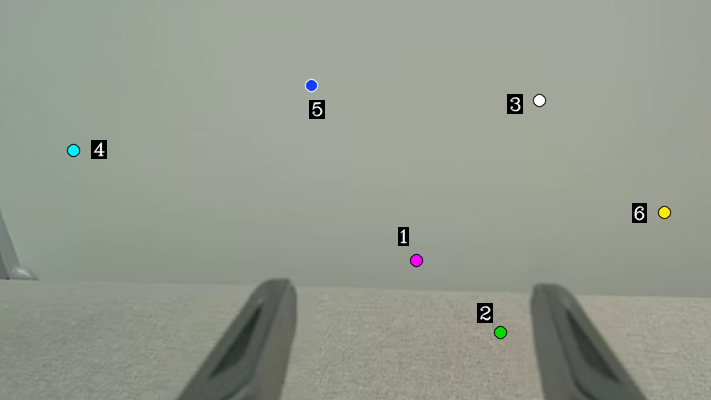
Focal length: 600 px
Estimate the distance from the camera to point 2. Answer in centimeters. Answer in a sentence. The camera's distance to point 2 comes out to 41.0 cm.
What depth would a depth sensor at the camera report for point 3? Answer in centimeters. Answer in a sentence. From where the picture was taken, point 3 is about 61.0 cm away.
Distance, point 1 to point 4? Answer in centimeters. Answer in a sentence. The real-world distance between point 1 and point 4 is approximately 46.4 cm.
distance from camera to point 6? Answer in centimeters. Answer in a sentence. The camera sees point 6 at a depth of 61.7 cm.
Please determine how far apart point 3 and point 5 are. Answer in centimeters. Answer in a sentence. The 3D distance between point 3 and point 5 comes to 24.5 cm.
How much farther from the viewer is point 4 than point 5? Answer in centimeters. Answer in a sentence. Taking point 5 as the reference, point 4 is farther away by 12.2 cm.
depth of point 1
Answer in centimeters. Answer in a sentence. Point 1 sits 71.7 cm from the camera.
